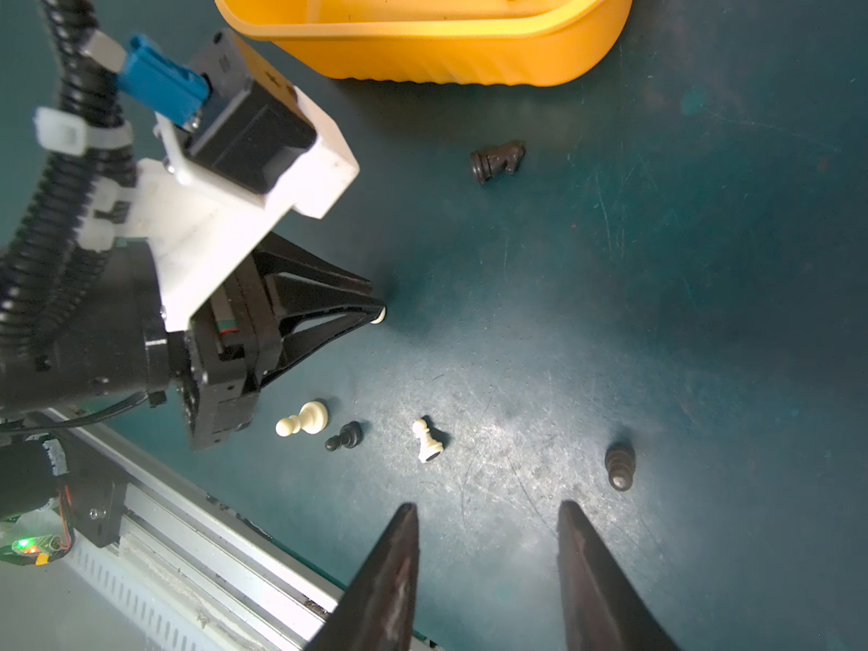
1. camera-relative depth of the yellow storage box at pixel (446, 42) versus the white pawn at pixel (312, 419): closer or farther? Format: JSON
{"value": "closer"}
2. Right or left — which way should the gripper go to line up with the black pawn at pixel (619, 459)? Format: JSON
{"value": "right"}
3. With the black pawn at pixel (619, 459) as the reference, is the white pawn at pixel (312, 419) to its left or right in the image? Format: JSON
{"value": "left"}
4. Horizontal direction for moving the white pawn at pixel (312, 419) to the yellow storage box at pixel (446, 42)? (left/right)
Format: JSON
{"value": "right"}
5. Does a forward move of 10cm take the gripper's fingertips past the black pawn at pixel (619, 459)? Format: JSON
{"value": true}
6. To widen the gap from the yellow storage box at pixel (446, 42), which vertical direction should the gripper move in the picture? Format: JSON
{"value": "down"}
